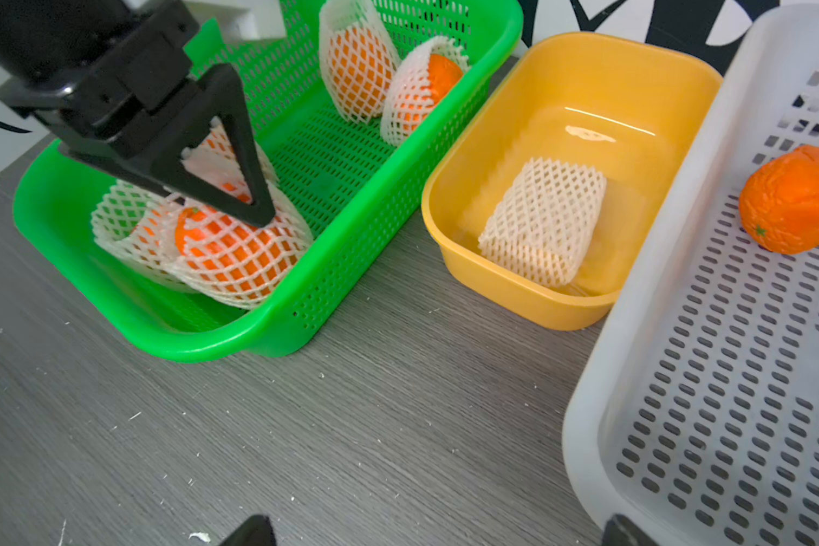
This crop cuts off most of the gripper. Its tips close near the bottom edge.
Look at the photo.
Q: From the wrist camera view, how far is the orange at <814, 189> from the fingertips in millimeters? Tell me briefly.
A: 308 millimetres in a straight line.
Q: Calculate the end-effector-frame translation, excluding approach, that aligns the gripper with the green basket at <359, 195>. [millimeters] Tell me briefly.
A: Slide 54 millimetres left and 53 millimetres up.
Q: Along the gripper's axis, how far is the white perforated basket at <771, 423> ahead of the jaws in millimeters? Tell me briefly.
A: 122 millimetres in the pointing direction.
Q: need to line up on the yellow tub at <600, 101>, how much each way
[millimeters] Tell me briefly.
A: The offset is 150 millimetres right and 111 millimetres up.
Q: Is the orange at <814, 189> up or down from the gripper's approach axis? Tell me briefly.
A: It's up in the gripper's frame.
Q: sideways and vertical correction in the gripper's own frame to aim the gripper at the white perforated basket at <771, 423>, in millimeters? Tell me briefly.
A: Go 211 millimetres right and 70 millimetres down.
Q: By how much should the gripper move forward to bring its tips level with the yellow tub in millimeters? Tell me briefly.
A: Something like 345 millimetres.
